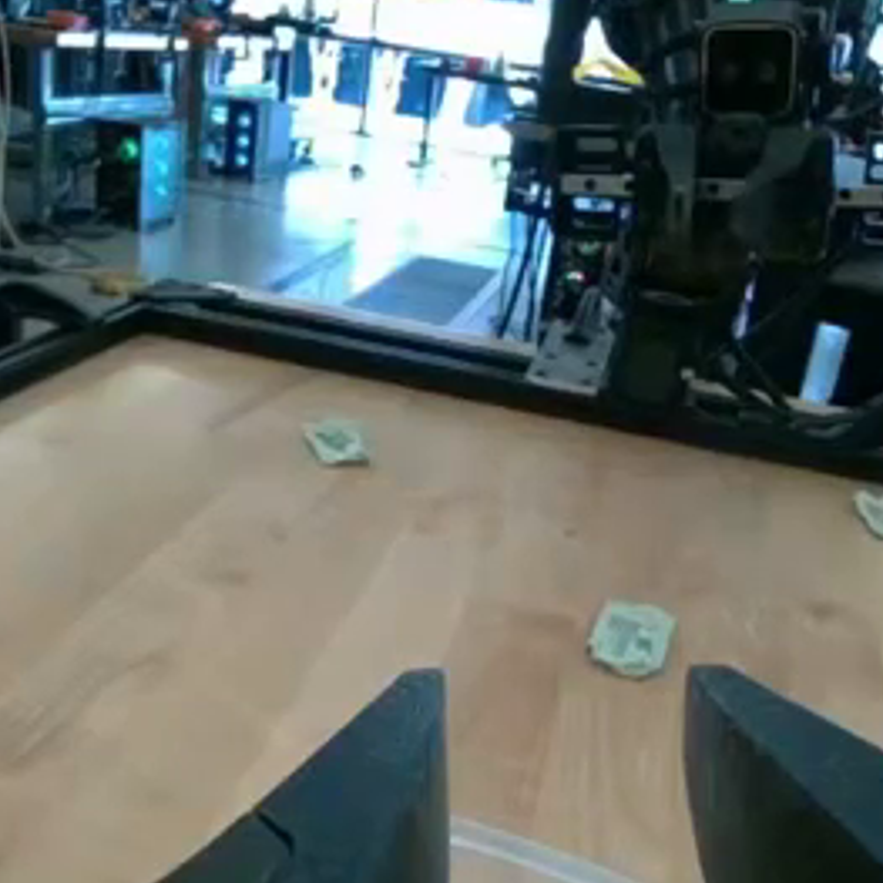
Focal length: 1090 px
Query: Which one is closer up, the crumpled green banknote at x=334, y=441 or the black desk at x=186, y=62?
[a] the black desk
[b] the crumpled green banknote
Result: b
